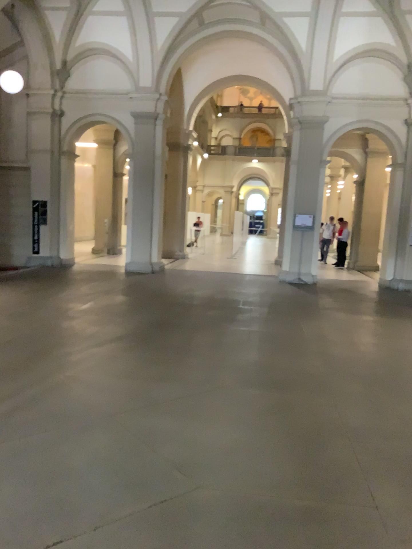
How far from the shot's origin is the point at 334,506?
8.55ft

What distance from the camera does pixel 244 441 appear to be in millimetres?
3295

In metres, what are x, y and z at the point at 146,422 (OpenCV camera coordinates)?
(-0.45, 1.17, 3.51)

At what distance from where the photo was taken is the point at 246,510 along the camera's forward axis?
2.53 metres

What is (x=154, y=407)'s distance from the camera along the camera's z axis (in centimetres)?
379

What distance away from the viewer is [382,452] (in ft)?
10.6

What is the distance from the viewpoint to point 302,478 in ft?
9.40

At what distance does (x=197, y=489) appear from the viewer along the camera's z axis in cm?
270

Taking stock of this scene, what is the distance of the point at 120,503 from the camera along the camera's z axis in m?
2.53

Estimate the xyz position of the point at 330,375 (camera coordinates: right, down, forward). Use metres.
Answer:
(1.30, 1.11, 4.79)

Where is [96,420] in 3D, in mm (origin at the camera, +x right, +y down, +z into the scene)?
(-824, 1152, 3498)

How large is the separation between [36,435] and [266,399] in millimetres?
1929

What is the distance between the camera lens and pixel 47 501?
2.51 meters

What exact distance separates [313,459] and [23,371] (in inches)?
111
